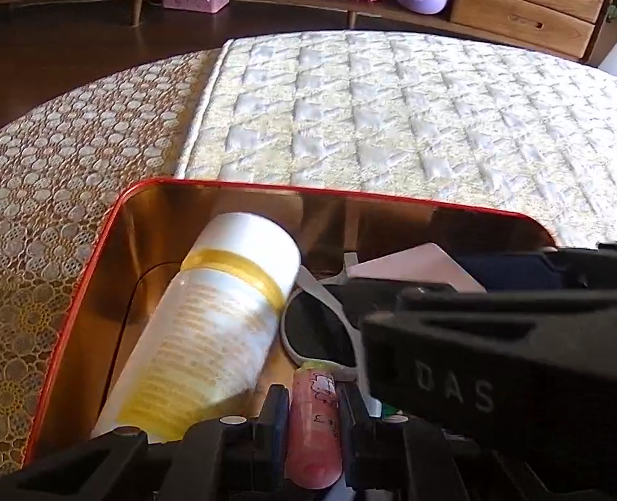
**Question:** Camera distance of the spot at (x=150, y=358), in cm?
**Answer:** approx. 14.7 centimetres

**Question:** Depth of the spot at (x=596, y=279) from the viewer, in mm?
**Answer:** approx. 142 millimetres

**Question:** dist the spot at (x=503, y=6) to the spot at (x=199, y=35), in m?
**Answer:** approx. 1.014 metres

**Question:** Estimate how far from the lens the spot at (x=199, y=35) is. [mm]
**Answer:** approx. 1527 millimetres

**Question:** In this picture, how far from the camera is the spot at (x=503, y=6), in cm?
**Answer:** approx. 133.5 centimetres

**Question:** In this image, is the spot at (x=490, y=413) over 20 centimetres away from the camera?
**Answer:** no

